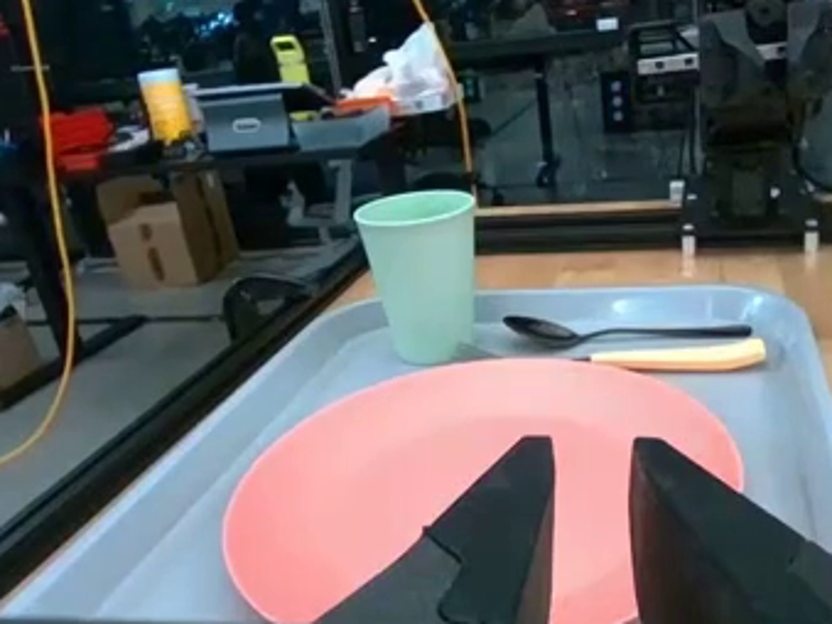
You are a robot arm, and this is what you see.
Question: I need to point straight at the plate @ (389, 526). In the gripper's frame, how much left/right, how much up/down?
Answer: To center the plate @ (389, 526) on the tool axis, the gripper moves 7.4 centimeters left and 16.5 centimeters down.

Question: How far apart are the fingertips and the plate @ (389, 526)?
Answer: Straight-line range from the fingertips to the plate @ (389, 526): 29.7 centimeters.

